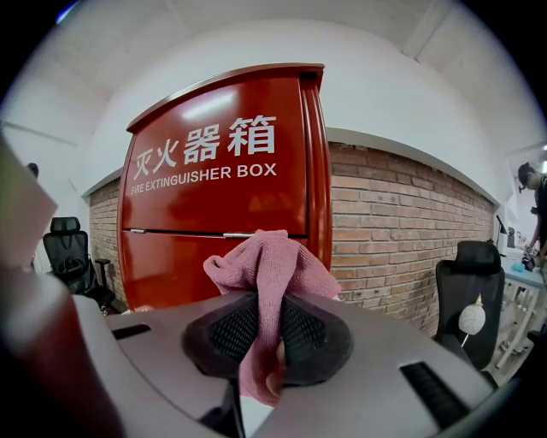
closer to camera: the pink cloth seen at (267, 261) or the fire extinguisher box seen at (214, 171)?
the pink cloth

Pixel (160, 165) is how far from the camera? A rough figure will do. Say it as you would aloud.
five inches

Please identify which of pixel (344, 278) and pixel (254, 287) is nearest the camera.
pixel (254, 287)

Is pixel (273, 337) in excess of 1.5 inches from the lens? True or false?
true

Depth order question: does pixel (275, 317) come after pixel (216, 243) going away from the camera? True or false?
false

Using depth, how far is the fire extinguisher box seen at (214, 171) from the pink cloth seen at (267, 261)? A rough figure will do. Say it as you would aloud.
four inches

